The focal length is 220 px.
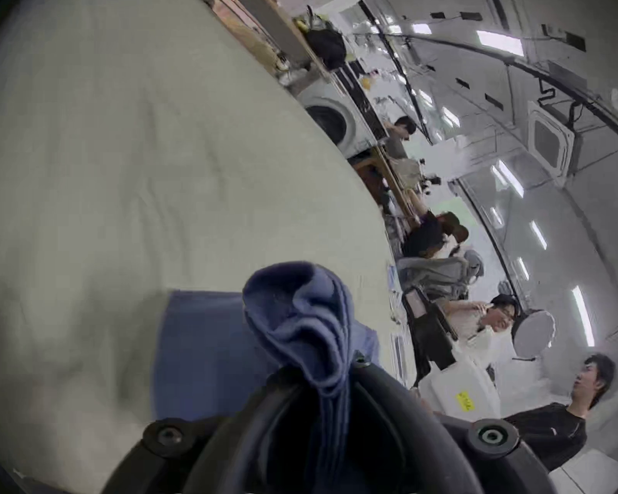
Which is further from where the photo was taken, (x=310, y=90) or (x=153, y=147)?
(x=310, y=90)

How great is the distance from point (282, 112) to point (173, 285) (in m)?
0.625

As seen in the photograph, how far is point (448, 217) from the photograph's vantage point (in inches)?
65.24

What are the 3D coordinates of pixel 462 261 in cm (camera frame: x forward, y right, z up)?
(122.2, 102.1, -9.3)

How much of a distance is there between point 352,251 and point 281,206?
0.315 meters

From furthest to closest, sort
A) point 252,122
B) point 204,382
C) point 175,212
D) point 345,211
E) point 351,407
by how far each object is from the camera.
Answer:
point 345,211 → point 252,122 → point 175,212 → point 204,382 → point 351,407

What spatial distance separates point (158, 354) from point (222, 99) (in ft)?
1.472

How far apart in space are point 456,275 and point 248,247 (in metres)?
1.468

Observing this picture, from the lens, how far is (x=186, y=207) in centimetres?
24.2

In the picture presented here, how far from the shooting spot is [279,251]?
36.8cm

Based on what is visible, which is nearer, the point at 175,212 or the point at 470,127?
the point at 175,212

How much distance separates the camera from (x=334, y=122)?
1260 millimetres

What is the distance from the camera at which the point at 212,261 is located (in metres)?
0.251

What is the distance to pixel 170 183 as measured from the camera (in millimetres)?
229

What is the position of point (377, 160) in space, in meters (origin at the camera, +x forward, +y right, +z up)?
(1.450, 0.481, 0.628)

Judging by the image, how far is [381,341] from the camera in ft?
1.974

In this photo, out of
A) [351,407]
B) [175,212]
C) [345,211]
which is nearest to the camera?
[351,407]

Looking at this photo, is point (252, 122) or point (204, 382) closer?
point (204, 382)

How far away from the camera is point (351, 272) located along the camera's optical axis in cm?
59.4

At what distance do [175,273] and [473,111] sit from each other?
8563 millimetres

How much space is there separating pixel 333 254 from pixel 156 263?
408 millimetres

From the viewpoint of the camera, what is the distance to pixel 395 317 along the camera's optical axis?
819mm

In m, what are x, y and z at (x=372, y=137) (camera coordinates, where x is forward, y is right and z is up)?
(1.321, 0.418, 0.745)
